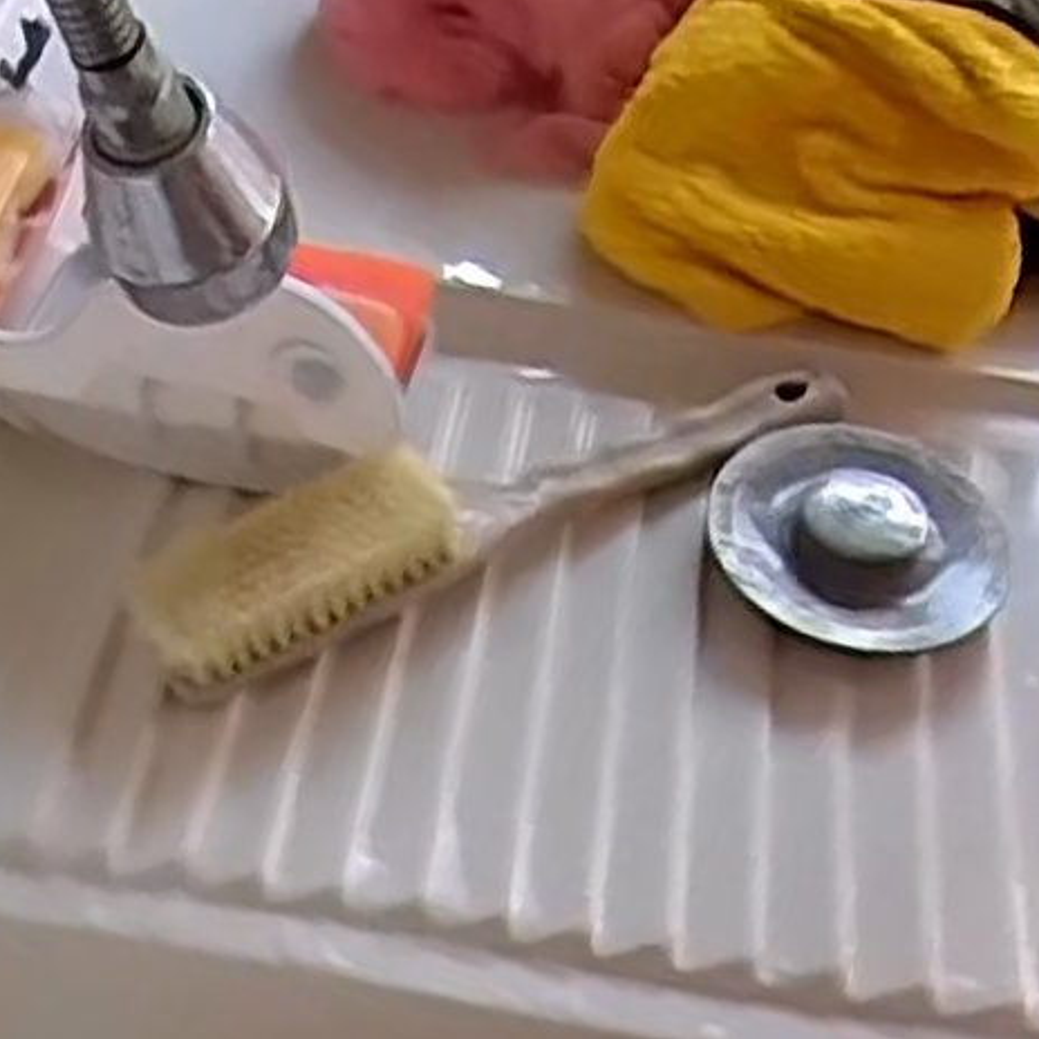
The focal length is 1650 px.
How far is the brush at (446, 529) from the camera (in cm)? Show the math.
Opposite edges: (163, 672), (820, 372)
Physical size parallel to the image plane ≈ 21.4 cm
Size in the image = √((820 - 163)² + (672 - 372)²) = 722 px
Distance from the camera = focal length · physical size / size in the image = 1650 · 21.4 / 722 = 48.9 cm
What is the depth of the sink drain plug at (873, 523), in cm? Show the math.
Opposite edges: (704, 533), (1007, 533)
Physical size parallel to the image plane ≈ 8.9 cm
Size in the image = 1007 - 704 = 303 px
Distance from the camera = focal length · physical size / size in the image = 1650 · 8.9 / 303 = 48.5 cm
